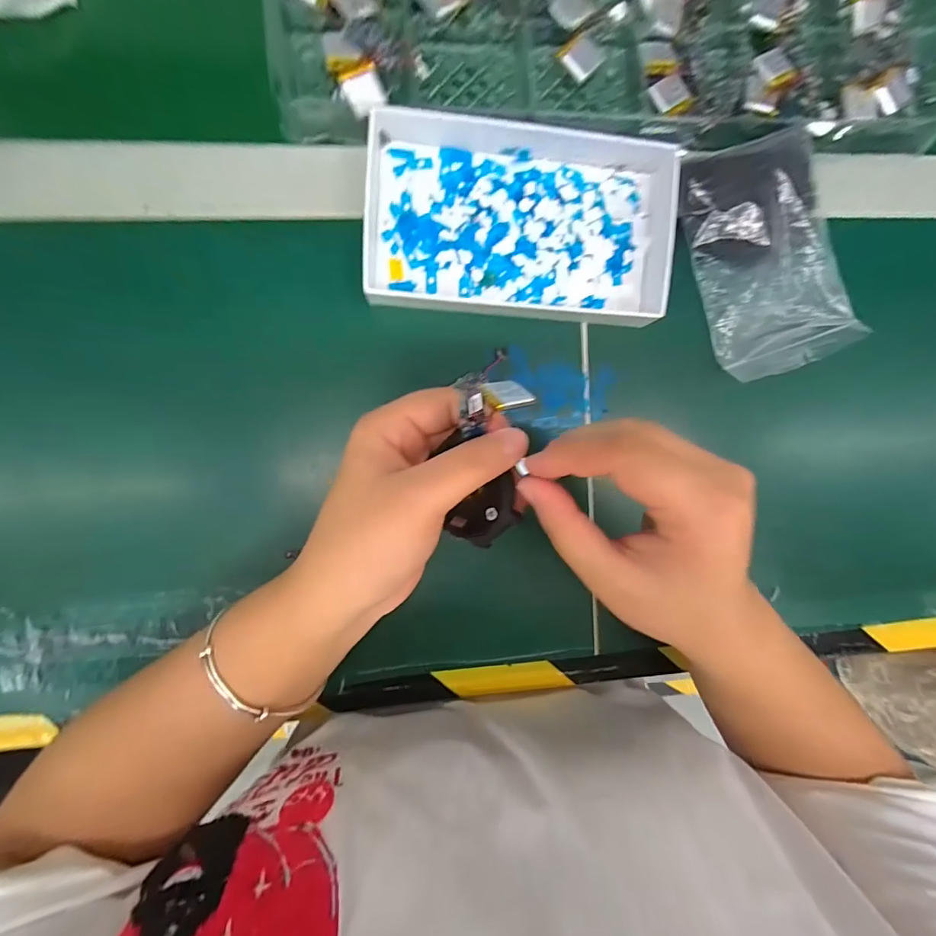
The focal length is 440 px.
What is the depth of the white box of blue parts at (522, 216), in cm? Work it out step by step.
Opposite edges: (363, 206), (675, 234)
Real size ≈ 18.4 cm
Size in pixels = sqrt((675 - 363)^2 + (234 - 206)^2) = 313 px
Depth = focal length * real size / size in pixels = 440 * 18.4 / 313 = 25.9 cm
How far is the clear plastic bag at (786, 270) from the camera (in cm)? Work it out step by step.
Opposite edges: (735, 146), (799, 368)
Real size ≈ 14.5 cm
Size in pixels = sqrt((799 - 735)^2 + (368 - 146)^2) = 231 px
Depth = focal length * real size / size in pixels = 440 * 14.5 / 231 = 27.6 cm
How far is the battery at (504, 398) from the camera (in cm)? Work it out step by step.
Opposite edges: (484, 400), (533, 394)
Real size ≈ 2.3 cm
Size in pixels = sqrt((533 - 484)^2 + (400 - 394)^2) = 49 px
Depth = focal length * real size / size in pixels = 440 * 2.3 / 49 = 20.7 cm
